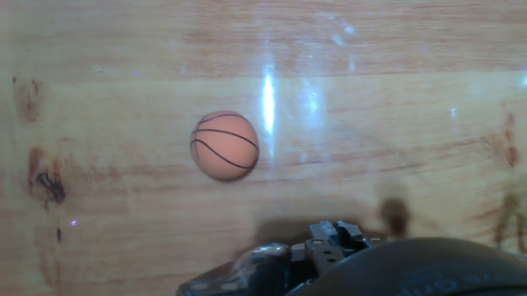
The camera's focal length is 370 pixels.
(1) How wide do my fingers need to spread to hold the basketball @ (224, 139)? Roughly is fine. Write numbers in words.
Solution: two inches
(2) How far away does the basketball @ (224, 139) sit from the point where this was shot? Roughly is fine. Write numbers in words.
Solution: twelve inches
